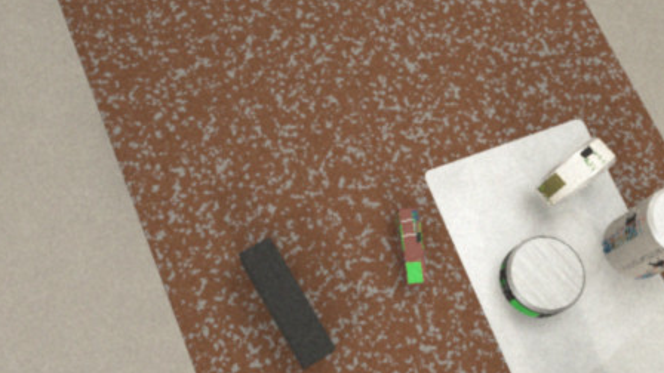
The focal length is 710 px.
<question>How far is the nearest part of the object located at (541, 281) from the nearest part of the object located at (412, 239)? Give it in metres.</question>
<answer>0.08 metres</answer>
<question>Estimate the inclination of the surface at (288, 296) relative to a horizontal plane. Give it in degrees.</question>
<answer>0 deg</answer>
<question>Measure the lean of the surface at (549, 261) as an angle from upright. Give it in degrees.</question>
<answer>90 deg</answer>
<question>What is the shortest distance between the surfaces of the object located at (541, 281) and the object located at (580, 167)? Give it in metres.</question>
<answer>0.03 metres</answer>
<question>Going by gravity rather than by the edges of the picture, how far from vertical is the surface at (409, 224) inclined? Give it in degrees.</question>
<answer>89 deg</answer>
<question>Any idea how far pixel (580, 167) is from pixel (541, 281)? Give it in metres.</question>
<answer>0.12 metres</answer>
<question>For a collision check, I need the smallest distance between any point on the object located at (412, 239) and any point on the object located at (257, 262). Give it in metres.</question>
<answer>0.10 metres</answer>
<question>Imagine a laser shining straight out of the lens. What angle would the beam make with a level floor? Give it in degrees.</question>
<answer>70 deg</answer>
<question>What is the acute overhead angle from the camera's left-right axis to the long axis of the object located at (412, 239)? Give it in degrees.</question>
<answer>84 deg</answer>
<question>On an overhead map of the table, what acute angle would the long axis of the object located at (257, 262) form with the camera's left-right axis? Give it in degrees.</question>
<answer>59 deg</answer>
